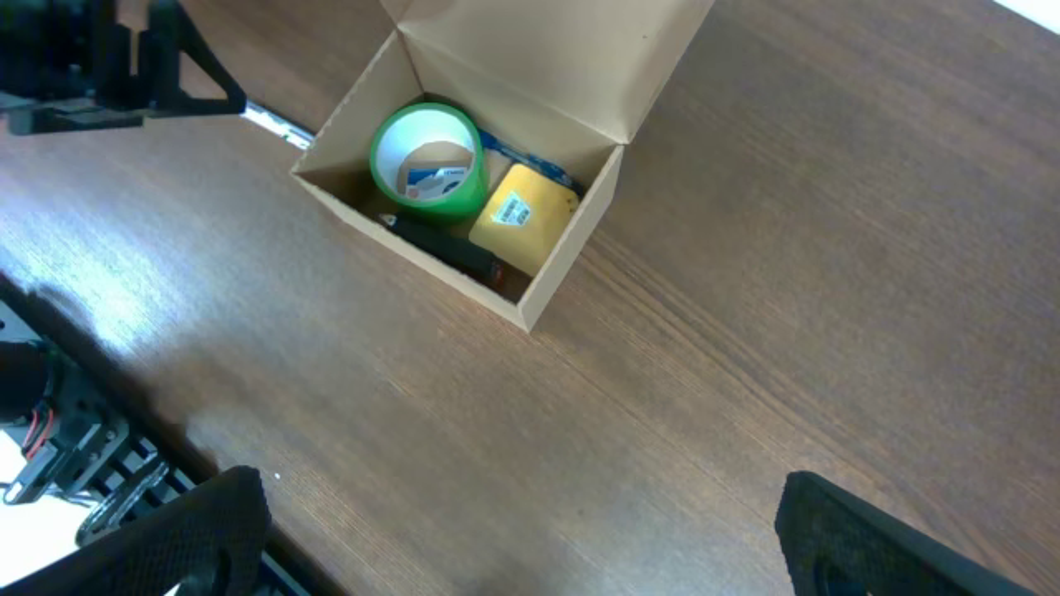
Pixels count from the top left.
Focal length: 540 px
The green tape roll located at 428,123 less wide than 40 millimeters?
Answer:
no
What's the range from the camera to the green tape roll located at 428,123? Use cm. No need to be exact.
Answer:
approximately 44 centimeters
